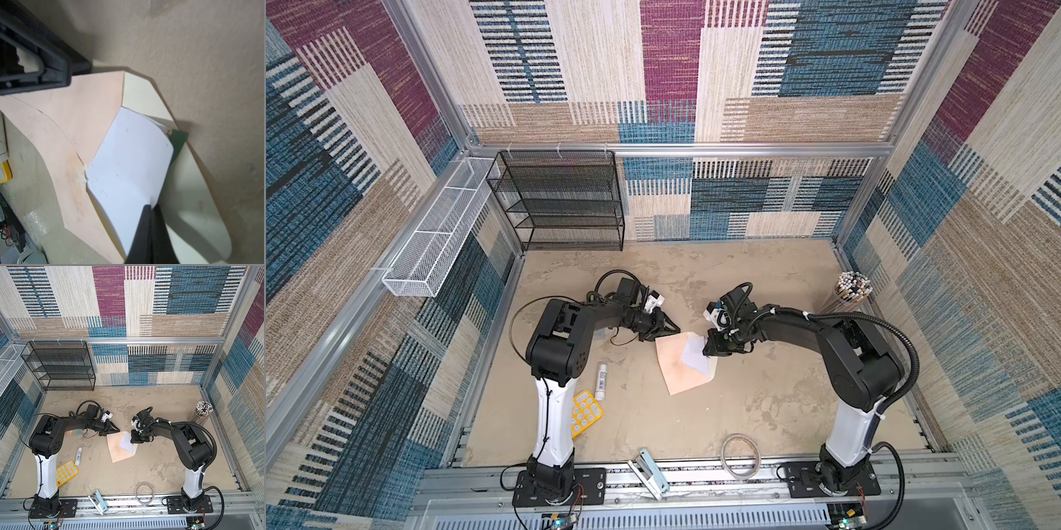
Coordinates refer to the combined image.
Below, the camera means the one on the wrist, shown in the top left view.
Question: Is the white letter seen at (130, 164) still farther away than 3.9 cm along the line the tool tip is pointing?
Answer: no

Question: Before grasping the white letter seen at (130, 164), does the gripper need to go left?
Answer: yes

